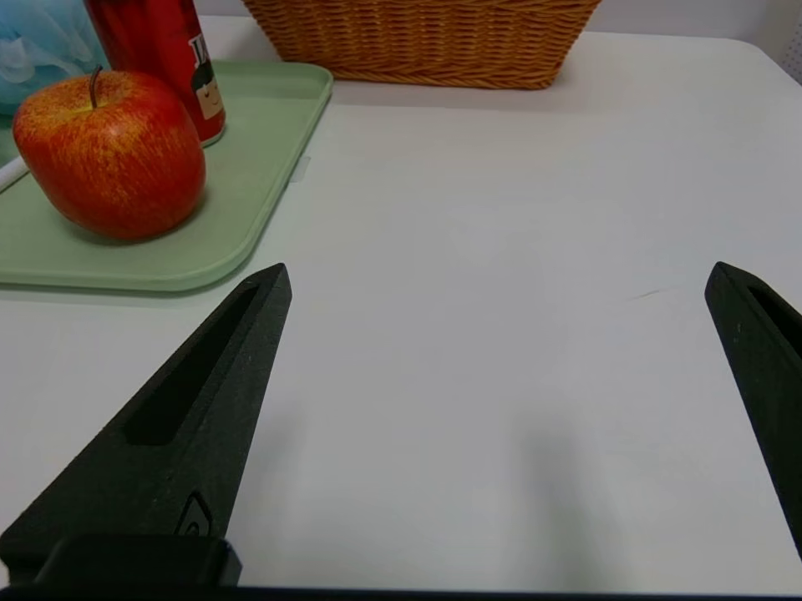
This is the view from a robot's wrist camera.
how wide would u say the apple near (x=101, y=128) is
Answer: 2.9 in
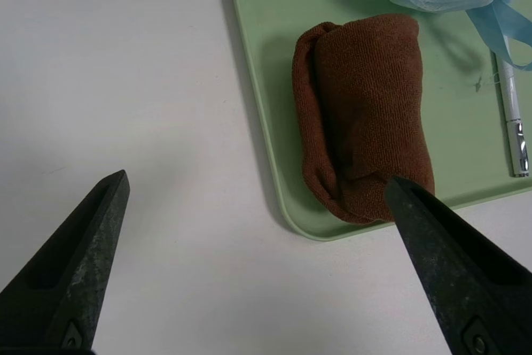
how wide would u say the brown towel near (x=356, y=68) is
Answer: 2.8 in
